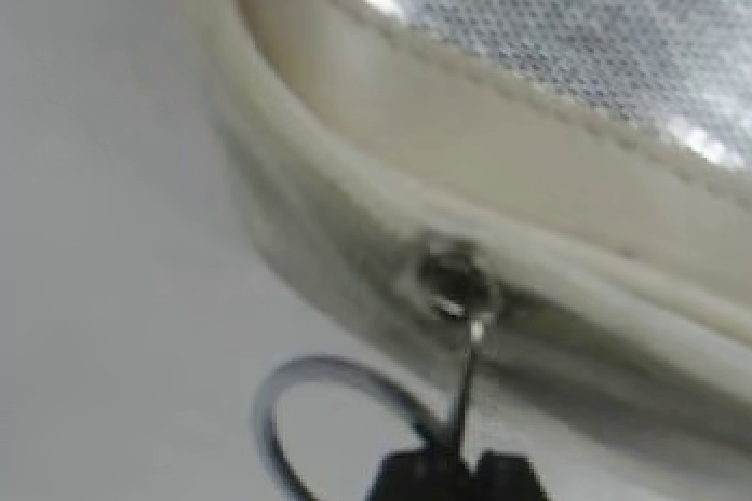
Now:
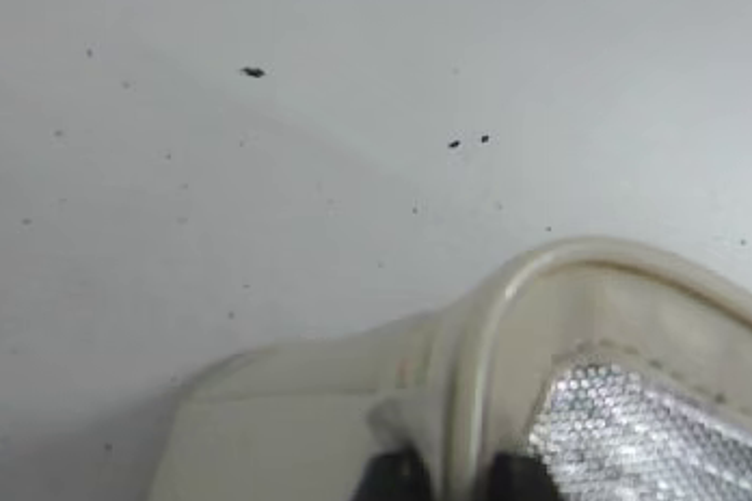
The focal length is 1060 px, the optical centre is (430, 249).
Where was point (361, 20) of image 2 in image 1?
out of view
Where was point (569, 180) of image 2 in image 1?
out of view
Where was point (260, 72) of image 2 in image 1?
out of view
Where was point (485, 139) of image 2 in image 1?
out of view
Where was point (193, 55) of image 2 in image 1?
out of view
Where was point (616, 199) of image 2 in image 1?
out of view
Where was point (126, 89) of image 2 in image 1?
out of view
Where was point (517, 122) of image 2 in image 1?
out of view
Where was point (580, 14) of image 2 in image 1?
out of view
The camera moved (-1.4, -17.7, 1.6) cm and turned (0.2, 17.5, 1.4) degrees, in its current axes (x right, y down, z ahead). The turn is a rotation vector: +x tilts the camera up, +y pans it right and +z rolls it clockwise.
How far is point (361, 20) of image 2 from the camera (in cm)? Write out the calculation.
Same point in image 1: out of view, so can't triangulate
Depth ~ 27.1 cm
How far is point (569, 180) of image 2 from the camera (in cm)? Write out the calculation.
Same point in image 1: out of view, so can't triangulate
Depth ~ 28.8 cm
